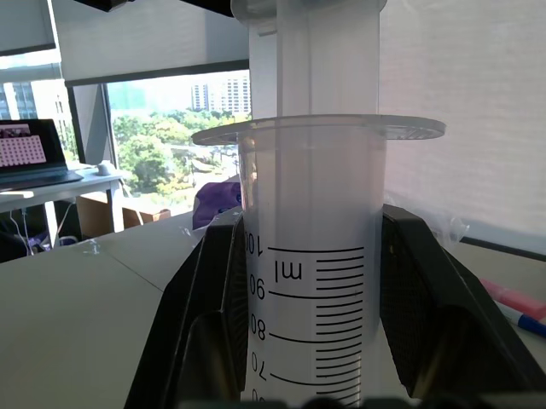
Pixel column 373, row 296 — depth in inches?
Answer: 3.2
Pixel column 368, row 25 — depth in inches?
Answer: 3.2
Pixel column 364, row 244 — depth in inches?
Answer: 3.1
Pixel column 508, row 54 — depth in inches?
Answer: 21.3
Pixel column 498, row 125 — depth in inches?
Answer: 23.2
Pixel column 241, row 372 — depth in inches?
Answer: 2.9
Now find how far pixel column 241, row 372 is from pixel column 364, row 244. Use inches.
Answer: 1.6
